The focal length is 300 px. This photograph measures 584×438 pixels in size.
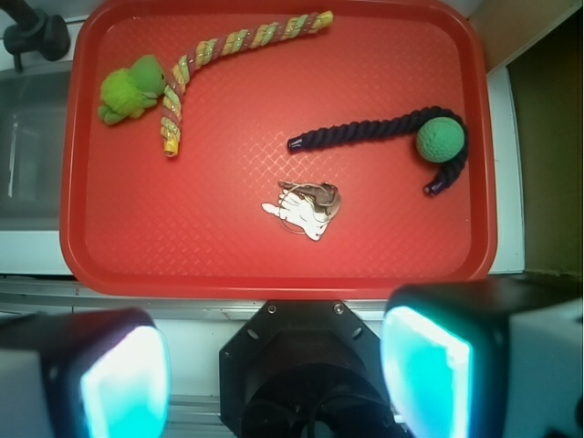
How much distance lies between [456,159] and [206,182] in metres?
0.23

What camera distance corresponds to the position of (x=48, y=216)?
27.4cm

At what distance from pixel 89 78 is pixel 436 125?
1.072 ft

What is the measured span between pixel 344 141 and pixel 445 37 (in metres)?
0.16

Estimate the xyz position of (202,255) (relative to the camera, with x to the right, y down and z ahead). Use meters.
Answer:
(-0.068, 0.029, 0.274)

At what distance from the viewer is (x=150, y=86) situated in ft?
0.86

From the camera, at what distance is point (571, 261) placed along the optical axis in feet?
0.78

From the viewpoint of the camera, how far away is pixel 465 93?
0.29 m

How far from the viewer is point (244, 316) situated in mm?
270

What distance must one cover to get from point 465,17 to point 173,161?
33.4 cm

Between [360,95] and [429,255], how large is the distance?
16.5cm

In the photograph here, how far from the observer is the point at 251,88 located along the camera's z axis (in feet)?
0.93

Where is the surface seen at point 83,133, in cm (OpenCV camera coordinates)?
(-18.3, -8.5, 27.3)

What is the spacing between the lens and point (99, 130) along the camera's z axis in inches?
10.98

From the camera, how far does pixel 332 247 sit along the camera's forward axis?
27.7 centimetres

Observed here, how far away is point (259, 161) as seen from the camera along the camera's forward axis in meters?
0.28

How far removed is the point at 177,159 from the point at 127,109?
0.06m

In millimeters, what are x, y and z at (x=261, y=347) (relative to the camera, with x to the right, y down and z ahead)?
(-13, 105, 254)
